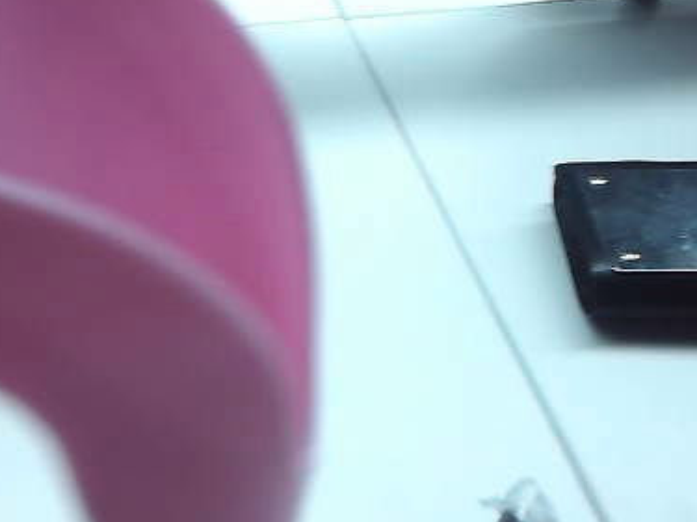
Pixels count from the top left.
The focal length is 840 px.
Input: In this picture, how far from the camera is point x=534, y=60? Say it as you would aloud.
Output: Fifty centimetres
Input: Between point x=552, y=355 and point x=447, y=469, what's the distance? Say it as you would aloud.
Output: Seven centimetres
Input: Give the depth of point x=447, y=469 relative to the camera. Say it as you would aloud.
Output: Twenty-nine centimetres
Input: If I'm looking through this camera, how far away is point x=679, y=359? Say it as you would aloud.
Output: Thirty-three centimetres
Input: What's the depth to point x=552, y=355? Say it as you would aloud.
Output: Thirty-three centimetres
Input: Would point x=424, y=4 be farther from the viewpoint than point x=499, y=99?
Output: Yes
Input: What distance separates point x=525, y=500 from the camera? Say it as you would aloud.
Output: Twenty-eight centimetres
